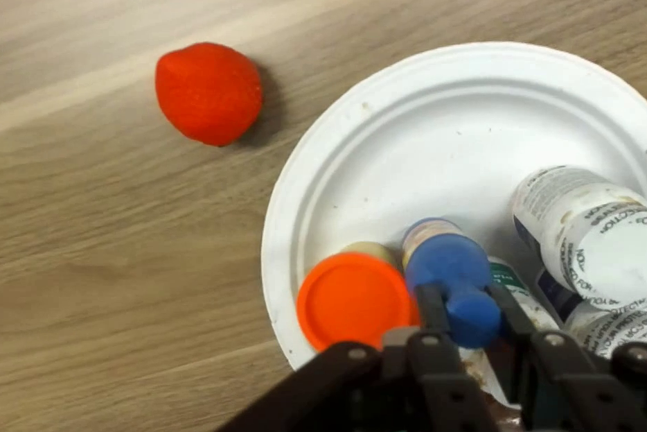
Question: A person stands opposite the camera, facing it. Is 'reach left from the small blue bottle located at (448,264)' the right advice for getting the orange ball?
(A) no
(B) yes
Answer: (A)

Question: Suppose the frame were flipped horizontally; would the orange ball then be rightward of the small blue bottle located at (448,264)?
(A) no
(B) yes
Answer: (B)

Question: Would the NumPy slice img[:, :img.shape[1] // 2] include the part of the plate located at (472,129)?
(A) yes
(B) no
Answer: (B)

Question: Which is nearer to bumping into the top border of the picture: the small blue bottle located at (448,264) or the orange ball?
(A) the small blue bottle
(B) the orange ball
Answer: (B)

